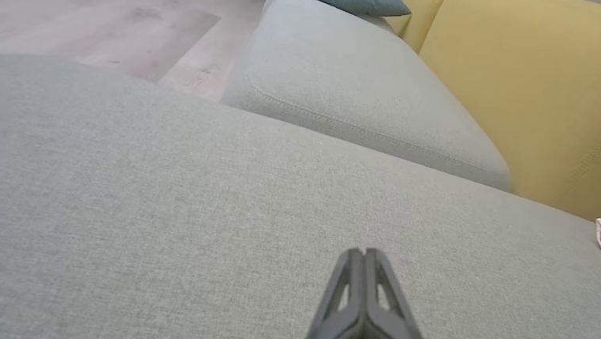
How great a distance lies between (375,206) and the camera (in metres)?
0.340

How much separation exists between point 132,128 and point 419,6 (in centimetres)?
168.9

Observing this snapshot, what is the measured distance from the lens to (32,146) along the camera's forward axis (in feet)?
0.960

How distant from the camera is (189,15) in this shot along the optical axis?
2.175m

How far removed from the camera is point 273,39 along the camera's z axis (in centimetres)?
88.0

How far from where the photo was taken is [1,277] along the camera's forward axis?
199 millimetres

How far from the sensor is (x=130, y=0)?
2.063m

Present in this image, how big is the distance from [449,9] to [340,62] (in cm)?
87.7

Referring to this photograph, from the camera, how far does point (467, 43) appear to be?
1.212 m

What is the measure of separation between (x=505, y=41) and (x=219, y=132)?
91.1 cm

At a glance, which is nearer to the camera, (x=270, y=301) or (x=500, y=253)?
(x=270, y=301)

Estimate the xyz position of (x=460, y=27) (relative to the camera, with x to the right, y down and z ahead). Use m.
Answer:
(0.538, -0.480, 1.306)

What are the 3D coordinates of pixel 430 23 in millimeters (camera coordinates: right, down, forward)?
(537, -602, 1623)

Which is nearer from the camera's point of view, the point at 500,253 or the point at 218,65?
the point at 500,253

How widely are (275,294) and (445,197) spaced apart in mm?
253

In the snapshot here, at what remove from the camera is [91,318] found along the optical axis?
19.1 centimetres

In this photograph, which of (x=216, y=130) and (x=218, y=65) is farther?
(x=218, y=65)

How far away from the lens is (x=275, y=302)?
0.223 metres

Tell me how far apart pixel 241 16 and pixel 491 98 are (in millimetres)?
1913

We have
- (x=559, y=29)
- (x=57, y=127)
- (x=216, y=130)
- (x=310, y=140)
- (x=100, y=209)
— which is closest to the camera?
(x=100, y=209)

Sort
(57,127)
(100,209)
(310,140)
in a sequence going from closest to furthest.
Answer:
(100,209)
(57,127)
(310,140)

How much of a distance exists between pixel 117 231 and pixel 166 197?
44 mm

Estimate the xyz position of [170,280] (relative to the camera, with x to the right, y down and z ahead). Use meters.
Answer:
(-0.071, 0.062, 0.219)
